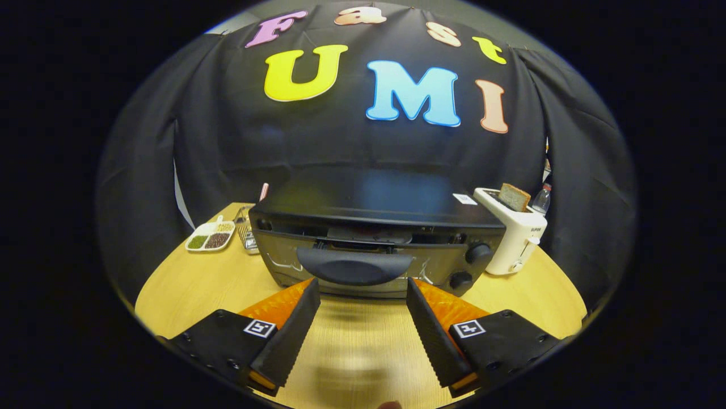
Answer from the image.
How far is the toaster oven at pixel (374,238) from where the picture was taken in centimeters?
18.8 cm
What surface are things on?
A light wooden table
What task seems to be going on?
The gripper seems to be approaching the handle of a black toaster oven, perhaps to open or close it.
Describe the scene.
A two-jawed gripper with orange and black parts faces a black oven with a wide handle and knobs. A white toaster holding bread stands to the right, and a divided white dish of small food pieces sits to the left. Colourful letters hang on a black curtain behind them.
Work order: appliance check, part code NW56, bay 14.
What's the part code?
The part code is NW56.
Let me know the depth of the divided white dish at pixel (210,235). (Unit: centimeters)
35.6 cm
